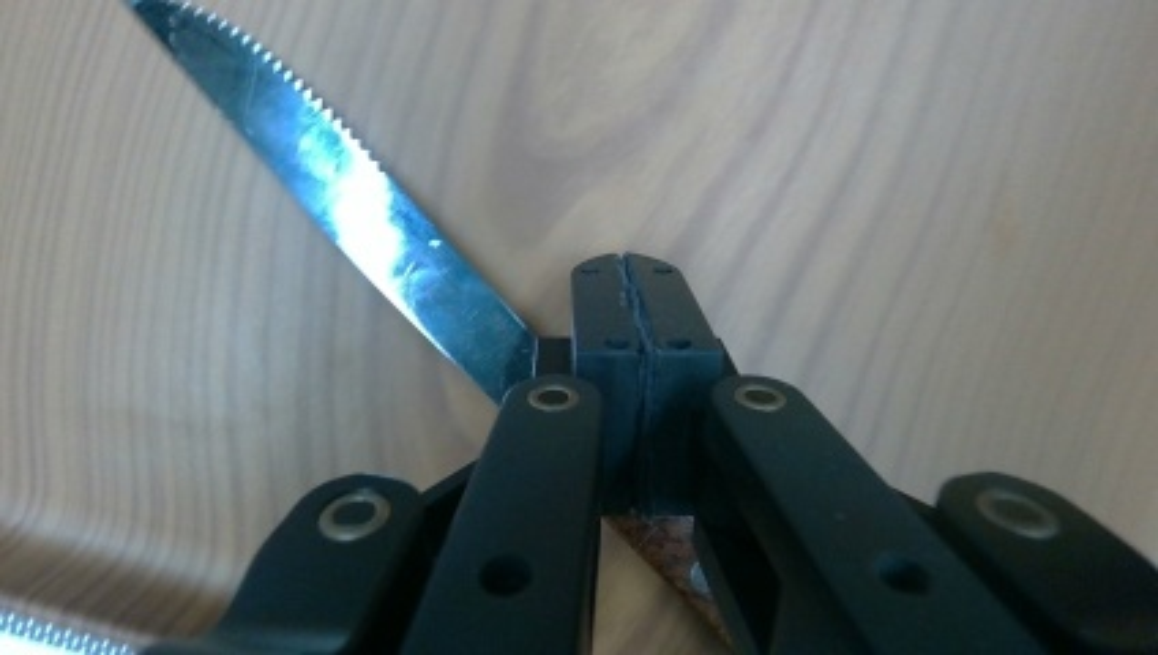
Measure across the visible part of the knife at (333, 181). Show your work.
Actual span ≈ 1.6 cm
Opposite edges: (303, 210), (368, 151)
Span in pixels = √((368 − 303)² + (210 − 151)²) = 88 px
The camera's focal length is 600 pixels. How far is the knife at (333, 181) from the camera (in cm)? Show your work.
Distance = focal length × actual span ÷ span in pixels = 600 × 1.6 ÷ 88 = 10.9 cm
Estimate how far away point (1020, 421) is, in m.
0.11
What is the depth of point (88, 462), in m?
0.11
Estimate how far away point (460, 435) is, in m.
0.11
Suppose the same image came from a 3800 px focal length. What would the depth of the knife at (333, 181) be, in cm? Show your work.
Distance = focal length × actual span ÷ span in pixels = 3800 × 1.6 ÷ 88 = 69.1 cm
